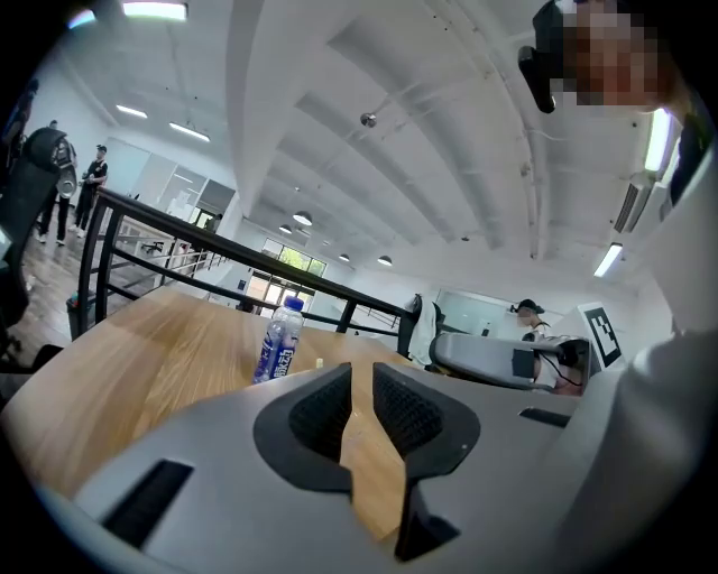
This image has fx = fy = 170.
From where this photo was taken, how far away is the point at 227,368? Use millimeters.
305 mm
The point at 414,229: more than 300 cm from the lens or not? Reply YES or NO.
YES
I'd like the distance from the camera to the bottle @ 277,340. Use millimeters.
300 mm
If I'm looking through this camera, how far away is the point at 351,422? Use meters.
0.314 m
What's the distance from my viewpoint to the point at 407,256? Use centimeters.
684.2 cm
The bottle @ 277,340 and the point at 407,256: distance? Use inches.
275.4 in
